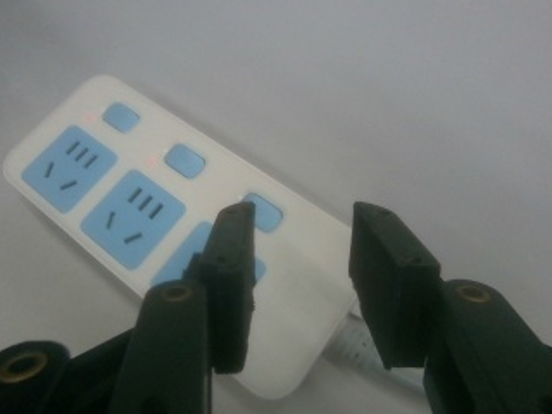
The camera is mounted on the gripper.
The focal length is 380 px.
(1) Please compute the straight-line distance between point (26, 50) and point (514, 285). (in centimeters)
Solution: 30.6 cm
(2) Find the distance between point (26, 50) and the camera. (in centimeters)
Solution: 23.6 cm
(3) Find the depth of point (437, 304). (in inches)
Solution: 2.8 in
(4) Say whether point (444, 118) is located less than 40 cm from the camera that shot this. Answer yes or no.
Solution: Yes
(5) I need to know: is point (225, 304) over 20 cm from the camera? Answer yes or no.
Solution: No
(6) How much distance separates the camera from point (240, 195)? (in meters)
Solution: 0.157 m
